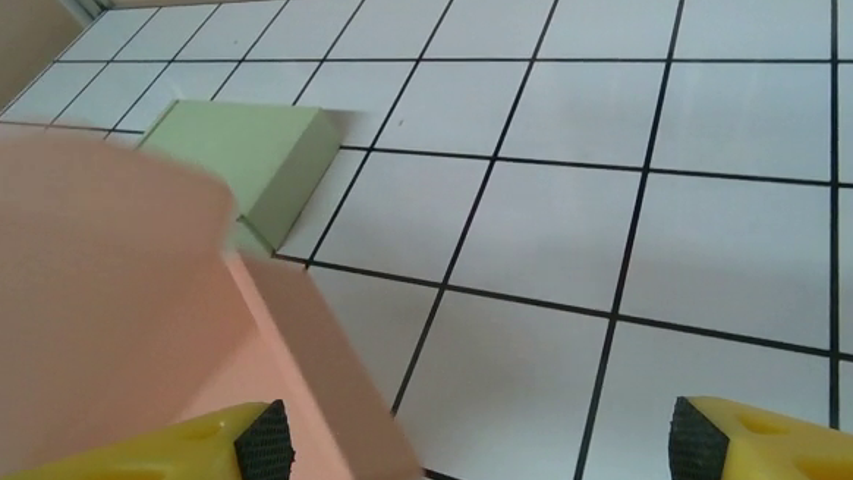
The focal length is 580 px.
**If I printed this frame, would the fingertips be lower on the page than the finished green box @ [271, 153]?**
yes

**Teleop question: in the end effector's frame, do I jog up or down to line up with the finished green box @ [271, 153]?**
down

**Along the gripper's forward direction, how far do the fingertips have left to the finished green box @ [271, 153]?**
12.1 in

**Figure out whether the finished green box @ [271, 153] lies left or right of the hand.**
left

